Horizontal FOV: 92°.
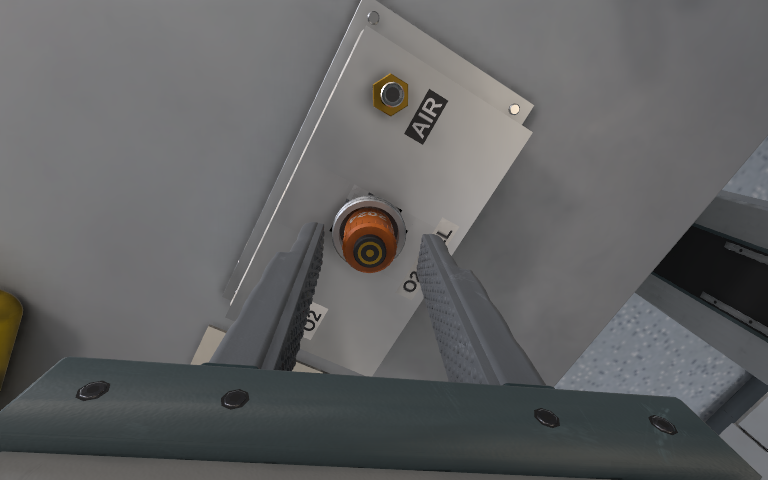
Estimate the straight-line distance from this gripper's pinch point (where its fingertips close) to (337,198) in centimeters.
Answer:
4.2

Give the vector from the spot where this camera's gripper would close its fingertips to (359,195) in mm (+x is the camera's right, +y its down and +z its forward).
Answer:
(-8, -32, 21)

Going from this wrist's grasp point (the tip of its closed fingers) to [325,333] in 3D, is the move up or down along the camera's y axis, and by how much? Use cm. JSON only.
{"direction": "down", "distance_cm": 6.0}

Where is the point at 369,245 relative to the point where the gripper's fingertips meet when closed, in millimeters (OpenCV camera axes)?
(-1, -2, -8)

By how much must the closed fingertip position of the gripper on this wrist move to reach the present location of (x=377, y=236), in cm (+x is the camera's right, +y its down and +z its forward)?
(0.3, -0.7, -0.5)

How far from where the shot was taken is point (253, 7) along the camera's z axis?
24.5cm

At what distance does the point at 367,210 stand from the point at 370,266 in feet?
0.126

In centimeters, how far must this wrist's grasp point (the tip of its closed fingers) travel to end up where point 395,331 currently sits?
8.3

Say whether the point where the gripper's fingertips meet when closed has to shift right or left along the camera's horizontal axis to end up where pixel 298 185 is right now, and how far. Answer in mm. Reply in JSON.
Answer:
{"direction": "left", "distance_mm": 44}

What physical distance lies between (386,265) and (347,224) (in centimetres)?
3.5

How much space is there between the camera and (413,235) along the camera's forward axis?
239 mm

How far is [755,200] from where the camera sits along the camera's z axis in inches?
25.13

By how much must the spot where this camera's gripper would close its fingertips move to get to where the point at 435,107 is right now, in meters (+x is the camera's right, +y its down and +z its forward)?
(0.036, -0.080, 0.005)

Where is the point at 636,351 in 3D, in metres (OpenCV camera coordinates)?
(0.958, 0.423, 1.420)

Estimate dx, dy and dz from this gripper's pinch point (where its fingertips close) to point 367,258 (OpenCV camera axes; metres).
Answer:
(-0.002, 0.005, -0.005)

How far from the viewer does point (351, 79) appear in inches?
8.12

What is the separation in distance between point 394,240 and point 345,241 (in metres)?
0.027

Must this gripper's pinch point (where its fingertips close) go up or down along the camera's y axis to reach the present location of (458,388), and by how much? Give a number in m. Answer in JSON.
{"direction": "down", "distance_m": 0.026}

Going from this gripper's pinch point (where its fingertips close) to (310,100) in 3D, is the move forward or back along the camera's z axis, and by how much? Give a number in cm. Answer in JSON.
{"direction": "forward", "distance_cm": 5.8}

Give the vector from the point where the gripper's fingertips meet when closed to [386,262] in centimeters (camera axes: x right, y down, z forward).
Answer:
(0.8, 0.8, 0.1)
